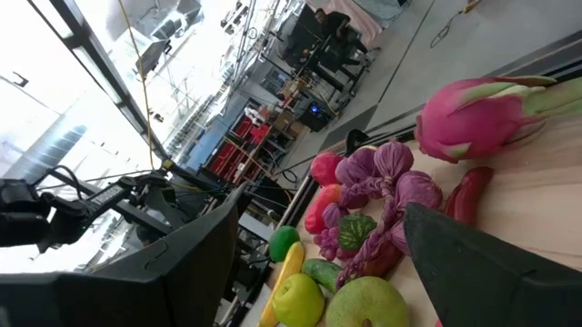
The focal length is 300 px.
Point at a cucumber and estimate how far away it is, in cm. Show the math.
Position in the image: (318, 268)
Edge pixels: (316, 282), (327, 260)
Size in pixels = √((327 - 316)² + (282 - 260)²) = 25 px
True size ≈ 3.5 cm
Distance = focal length · true size / size in pixels = 300 · 3.5 / 25 = 42.0 cm
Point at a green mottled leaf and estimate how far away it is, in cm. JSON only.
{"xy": [358, 223], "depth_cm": 39.1}
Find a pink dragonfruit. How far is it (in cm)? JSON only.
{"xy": [479, 109], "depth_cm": 26.4}
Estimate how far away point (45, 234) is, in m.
0.545
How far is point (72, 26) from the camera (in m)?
1.697
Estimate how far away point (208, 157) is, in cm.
433.8
